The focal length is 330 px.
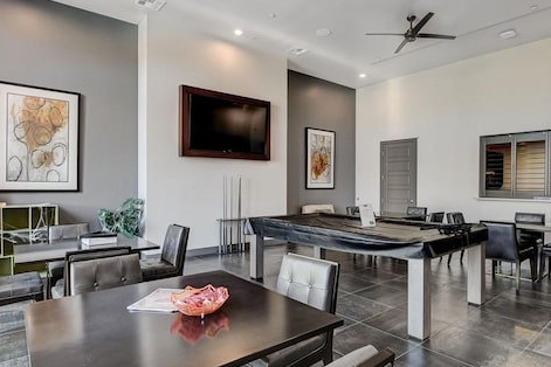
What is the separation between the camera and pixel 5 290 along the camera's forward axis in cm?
296

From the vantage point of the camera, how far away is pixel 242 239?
6865mm

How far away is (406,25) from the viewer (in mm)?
5722

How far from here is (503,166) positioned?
6819 mm

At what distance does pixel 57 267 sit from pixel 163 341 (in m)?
2.75

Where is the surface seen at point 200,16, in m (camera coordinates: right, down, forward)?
(-1.25, -2.82, 5.64)

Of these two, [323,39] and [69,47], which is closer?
[69,47]

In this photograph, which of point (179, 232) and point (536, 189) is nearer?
point (179, 232)

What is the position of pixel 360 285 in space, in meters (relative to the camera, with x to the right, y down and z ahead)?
(1.17, 1.39, 4.53)

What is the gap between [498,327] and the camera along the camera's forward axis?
3172mm

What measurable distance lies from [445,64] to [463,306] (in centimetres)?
604

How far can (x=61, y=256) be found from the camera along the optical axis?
3.36 meters

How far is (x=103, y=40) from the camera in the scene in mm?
5638

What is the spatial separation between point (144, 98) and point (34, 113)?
1.55 m

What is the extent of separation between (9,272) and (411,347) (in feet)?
17.4

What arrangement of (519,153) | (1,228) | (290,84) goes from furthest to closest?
(290,84)
(519,153)
(1,228)

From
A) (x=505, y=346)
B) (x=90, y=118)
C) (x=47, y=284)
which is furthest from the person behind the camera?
(x=90, y=118)

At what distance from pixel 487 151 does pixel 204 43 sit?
6267 millimetres

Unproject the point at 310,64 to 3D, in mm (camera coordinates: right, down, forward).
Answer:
(852, -2827, 7864)

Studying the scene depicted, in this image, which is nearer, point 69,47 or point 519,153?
point 69,47

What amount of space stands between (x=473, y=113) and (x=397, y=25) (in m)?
2.95

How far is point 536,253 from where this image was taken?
4.58 metres

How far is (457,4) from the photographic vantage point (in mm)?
5007
